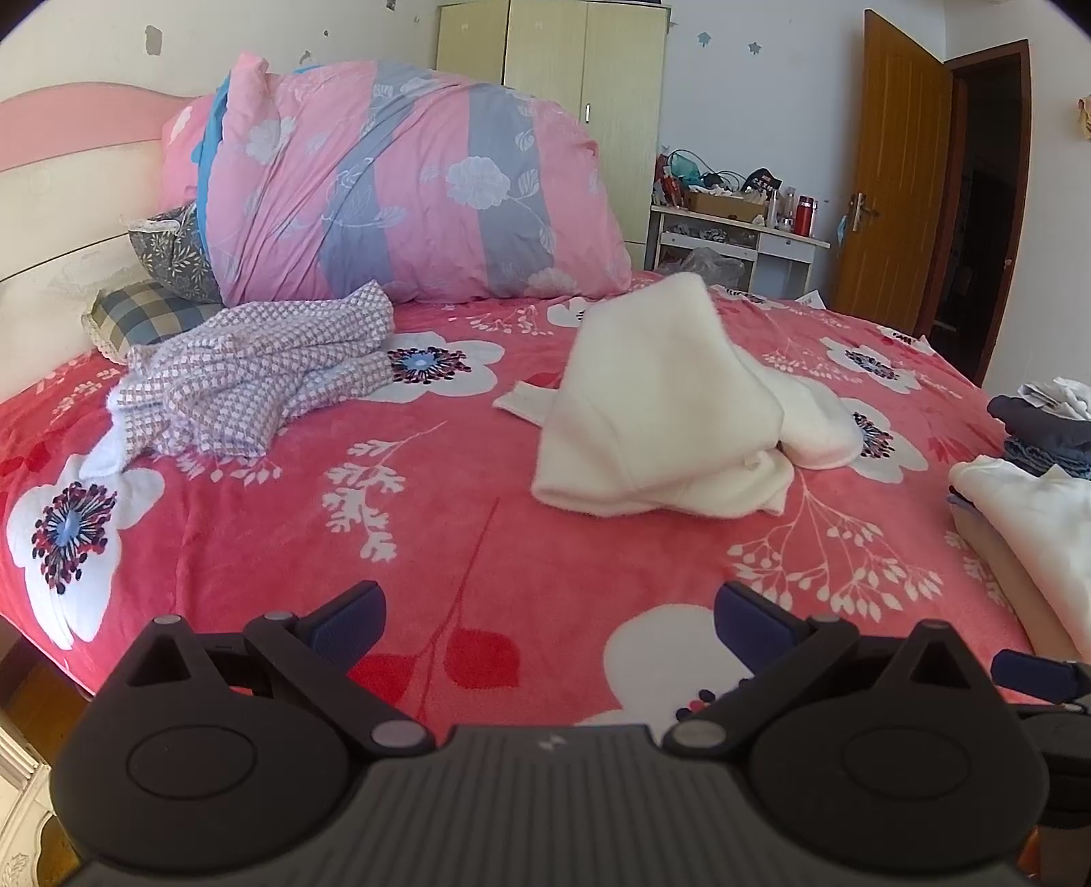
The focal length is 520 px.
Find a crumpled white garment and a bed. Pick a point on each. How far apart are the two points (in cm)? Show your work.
Crumpled white garment: at (654, 403), depth ~ 39.2 cm
Bed: at (478, 546), depth ~ 38.3 cm
Gap across the image ~ 17.4 cm
Depth gap = 39.2 - 38.3 = 0.9 cm
Distance = sqrt(gap across the image**2 + depth gap**2) = sqrt(17.4**2 + 0.9**2) = 17.4 cm
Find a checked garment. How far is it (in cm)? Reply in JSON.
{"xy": [260, 368], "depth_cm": 48.5}
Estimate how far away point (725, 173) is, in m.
2.17
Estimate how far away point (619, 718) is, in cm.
26.2
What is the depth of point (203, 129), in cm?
61.8
